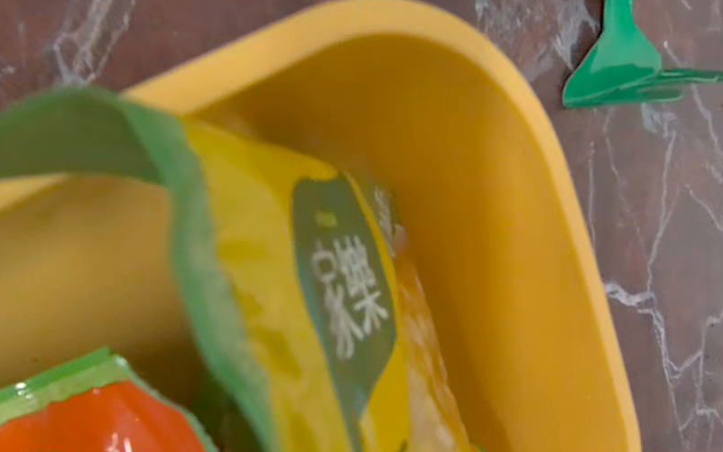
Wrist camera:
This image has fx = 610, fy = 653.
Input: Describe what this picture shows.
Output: A yellow tray holding colorful snack-like packages sits on a brown marbled surface, with a green object near the top right corner.
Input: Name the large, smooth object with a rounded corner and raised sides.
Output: a yellow tray
Input: Depth estimate for pixel (454, 150), please. Tell me briefly.
Output: 5.5 inches from the camera.
Input: How much distance separates the camera from pixel (301, 41)? Tell me briefly.
Output: Estimated at 3.9 inches.
Input: Judge whether the yellow tray at (508, 141) lies more than 10 inches away from the camera. Reply YES or NO.
Output: NO
Input: Is pixel (504, 244) or pixel (301, 29) the nearer one? Tell me briefly.
Output: Should be pixel (301, 29).
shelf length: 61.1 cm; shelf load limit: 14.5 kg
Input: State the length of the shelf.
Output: 61.1 cm
